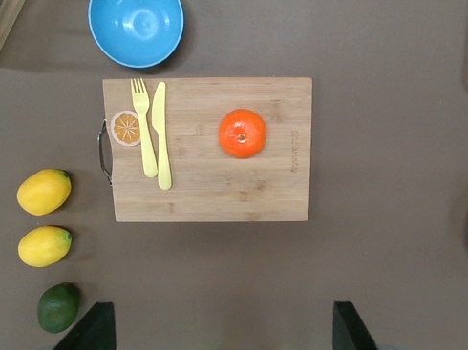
For the jaws to point directly at the orange at 242,132, the camera frame direction is up.
Depth-wise, along the approach, the orange at 242,132 lies in front of the fingers by 390 mm.
